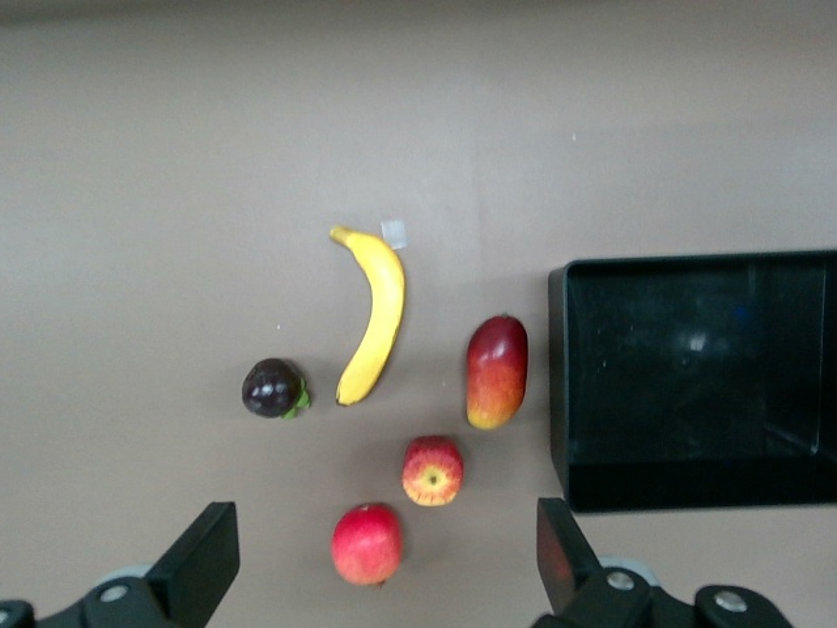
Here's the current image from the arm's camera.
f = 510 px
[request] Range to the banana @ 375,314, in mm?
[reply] Around 525 mm.
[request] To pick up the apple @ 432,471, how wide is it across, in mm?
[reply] Looks like 63 mm.
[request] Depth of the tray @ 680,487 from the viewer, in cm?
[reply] About 50.8 cm.
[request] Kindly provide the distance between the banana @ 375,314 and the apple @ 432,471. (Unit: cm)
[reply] ~17.0 cm
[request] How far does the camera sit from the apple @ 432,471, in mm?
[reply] Maybe 513 mm.
